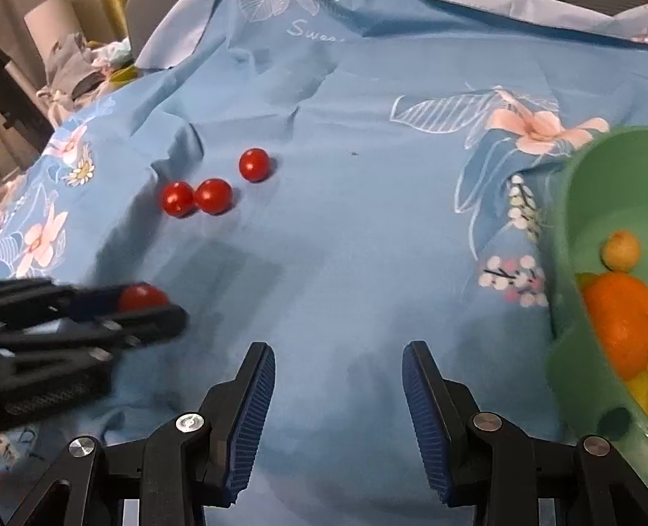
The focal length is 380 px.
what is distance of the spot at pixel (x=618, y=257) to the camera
7 inches
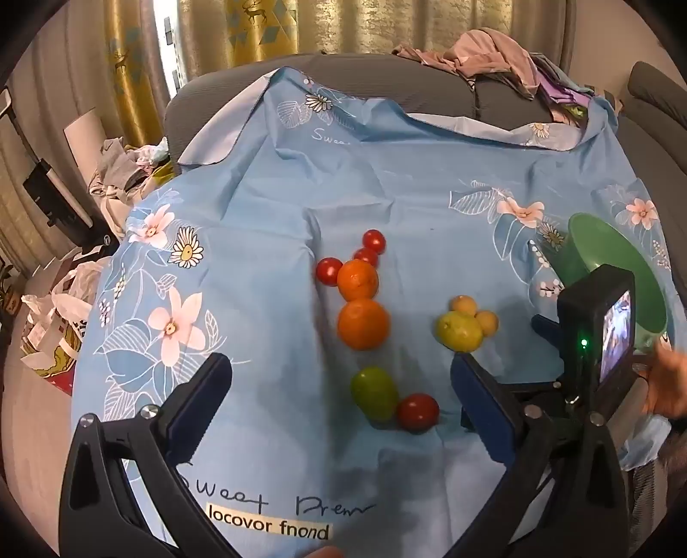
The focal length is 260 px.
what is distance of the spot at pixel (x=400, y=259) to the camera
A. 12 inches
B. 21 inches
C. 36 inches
A
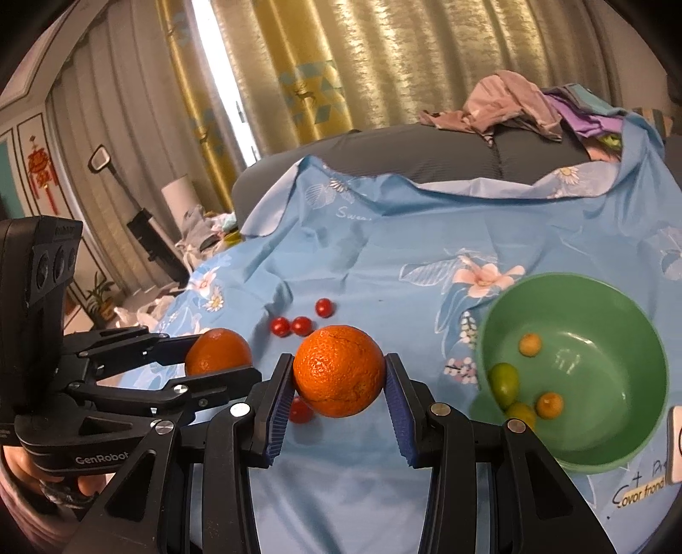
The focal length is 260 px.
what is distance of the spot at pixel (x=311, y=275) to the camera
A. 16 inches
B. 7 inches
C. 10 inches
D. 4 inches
A
